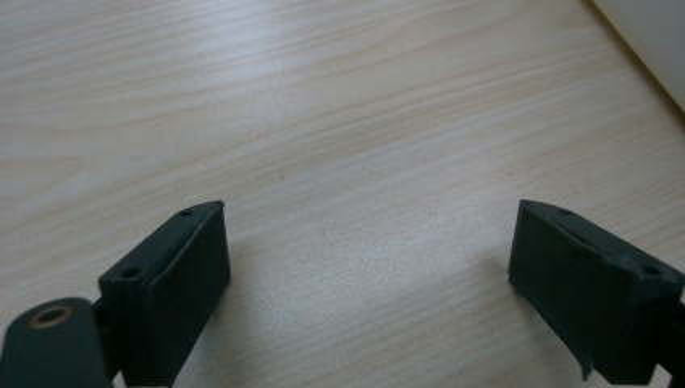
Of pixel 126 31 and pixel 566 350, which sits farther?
pixel 126 31

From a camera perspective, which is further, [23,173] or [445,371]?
[23,173]

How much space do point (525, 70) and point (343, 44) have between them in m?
0.076

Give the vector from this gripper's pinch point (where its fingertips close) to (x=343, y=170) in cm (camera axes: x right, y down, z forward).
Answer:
(-1.0, -1.4, 0.4)

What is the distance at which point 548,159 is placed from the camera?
120 mm

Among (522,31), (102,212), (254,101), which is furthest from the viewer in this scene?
(522,31)

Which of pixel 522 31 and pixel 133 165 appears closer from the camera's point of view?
pixel 133 165

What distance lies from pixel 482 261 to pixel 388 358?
39mm

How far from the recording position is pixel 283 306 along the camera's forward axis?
0.095m

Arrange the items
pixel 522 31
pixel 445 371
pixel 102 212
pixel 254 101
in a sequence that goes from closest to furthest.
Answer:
pixel 445 371 < pixel 102 212 < pixel 254 101 < pixel 522 31

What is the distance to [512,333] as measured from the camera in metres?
0.091

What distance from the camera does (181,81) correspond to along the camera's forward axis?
13.5 centimetres

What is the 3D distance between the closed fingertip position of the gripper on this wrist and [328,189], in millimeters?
16

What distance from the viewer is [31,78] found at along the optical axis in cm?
13.4

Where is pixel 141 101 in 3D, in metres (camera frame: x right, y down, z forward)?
(-0.074, -0.034, 0.130)

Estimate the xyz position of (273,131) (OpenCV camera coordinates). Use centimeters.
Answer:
(-2.4, -2.2, 12.4)

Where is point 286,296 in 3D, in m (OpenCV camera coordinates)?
(-0.015, 0.028, 0.096)

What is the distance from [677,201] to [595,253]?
78mm

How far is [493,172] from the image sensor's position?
0.385 ft

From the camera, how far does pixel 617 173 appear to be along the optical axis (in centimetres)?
11.7

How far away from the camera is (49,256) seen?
0.099 metres

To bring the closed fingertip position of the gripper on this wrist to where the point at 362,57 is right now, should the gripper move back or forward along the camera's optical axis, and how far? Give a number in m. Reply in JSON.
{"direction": "forward", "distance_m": 0.032}

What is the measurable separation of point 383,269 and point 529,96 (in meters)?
0.092

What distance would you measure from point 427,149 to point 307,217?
1.89 inches

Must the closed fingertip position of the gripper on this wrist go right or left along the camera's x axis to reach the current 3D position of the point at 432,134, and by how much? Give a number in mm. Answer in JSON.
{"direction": "right", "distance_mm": 22}

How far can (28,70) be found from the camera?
5.35 inches

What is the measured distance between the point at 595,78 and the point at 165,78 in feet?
0.562
